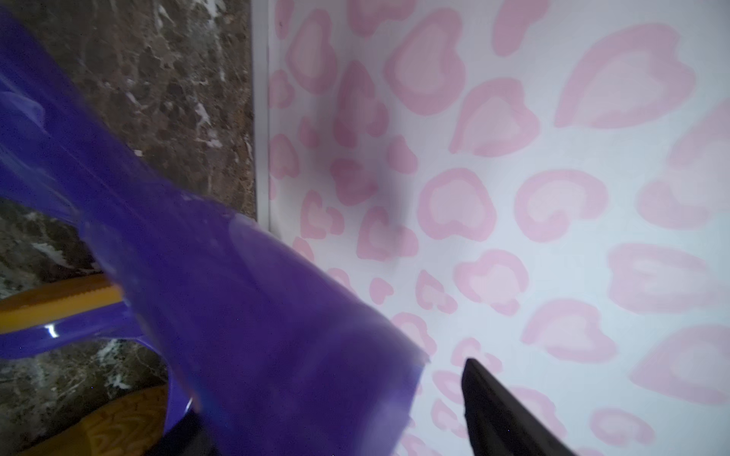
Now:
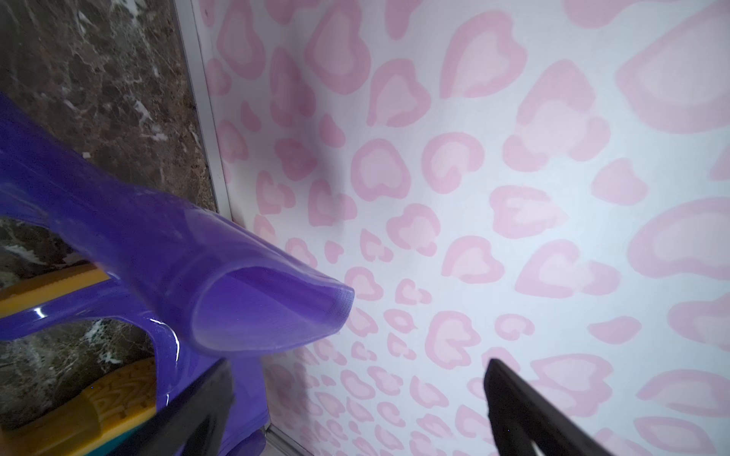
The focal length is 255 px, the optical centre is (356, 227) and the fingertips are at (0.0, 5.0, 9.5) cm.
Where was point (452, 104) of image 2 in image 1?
[570, 135]
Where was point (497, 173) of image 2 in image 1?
[625, 226]
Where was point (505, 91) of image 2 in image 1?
[653, 124]
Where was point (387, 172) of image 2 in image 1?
[465, 208]
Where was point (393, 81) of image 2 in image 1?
[490, 104]
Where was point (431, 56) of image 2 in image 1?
[548, 76]
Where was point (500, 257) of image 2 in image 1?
[613, 332]
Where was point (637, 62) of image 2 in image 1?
out of view
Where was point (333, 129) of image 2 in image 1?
[404, 153]
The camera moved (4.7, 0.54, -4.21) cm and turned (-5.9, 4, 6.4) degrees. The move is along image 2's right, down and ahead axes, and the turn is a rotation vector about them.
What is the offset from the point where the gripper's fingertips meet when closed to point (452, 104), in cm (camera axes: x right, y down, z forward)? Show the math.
In image 1: (570, 135)
Lens distortion: small
With the camera's turn undone = (570, 135) rotated by (5.9, -4, -6.4) degrees = (538, 87)
Disparity in x = 538 - 452 = 86 px
Pixels from centre = 538 - 356 = 182 px
Depth = (focal length · move right - pixels from centre · move ahead) / disparity = (255 · 4.7 - 182 · (-4.21)) / 86 = (1198.5 - (-766.22)) / 86 = 1964.72 / 86 = 22.8 cm
Right of the camera ≈ 8.6 cm
Down from the camera ≈ -10.4 cm
From the fingertips = (right, down, depth) - fingertips = (8.6, -10.4, 22.8) - (0.0, 5.0, 9.5) = (8.6, -15.4, 13.3) cm
Would closing now pinch that exact spot? no
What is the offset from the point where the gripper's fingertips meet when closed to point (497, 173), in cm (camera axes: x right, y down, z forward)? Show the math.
In image 1: (625, 226)
Lens distortion: small
With the camera's turn undone = (625, 226) rotated by (5.9, -4, -6.4) degrees = (590, 173)
Disparity in x = 590 - 497 = 93 px
Pixels from centre = 590 - 356 = 234 px
Depth = (focal length · move right - pixels from centre · move ahead) / disparity = (255 · 4.7 - 234 · (-4.21)) / 93 = (1198.5 - (-985.14)) / 93 = 2183.64 / 93 = 23.5 cm
Right of the camera ≈ 13.1 cm
Down from the camera ≈ -4.6 cm
From the fingertips = (right, down, depth) - fingertips = (13.1, -4.6, 23.5) - (0.0, 5.0, 9.5) = (13.1, -9.6, 14.0) cm
Would closing now pinch that exact spot? no
